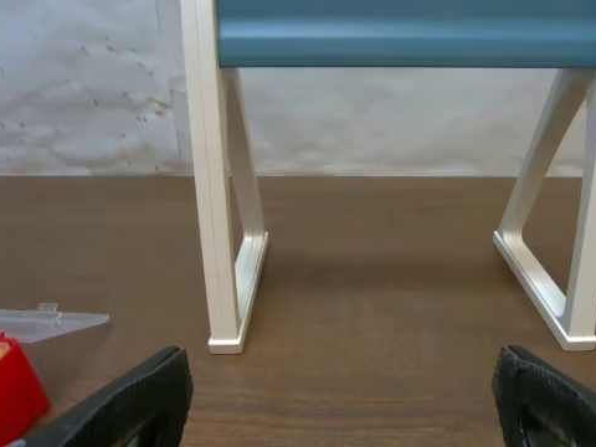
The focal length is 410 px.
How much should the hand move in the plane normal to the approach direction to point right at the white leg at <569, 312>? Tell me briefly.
You'd move 6.9 inches right and 5.3 inches down.
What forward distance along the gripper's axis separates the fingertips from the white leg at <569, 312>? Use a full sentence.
Measured along the approach axis, the fingertips are short of the white leg at <569, 312> by 7.2 inches.
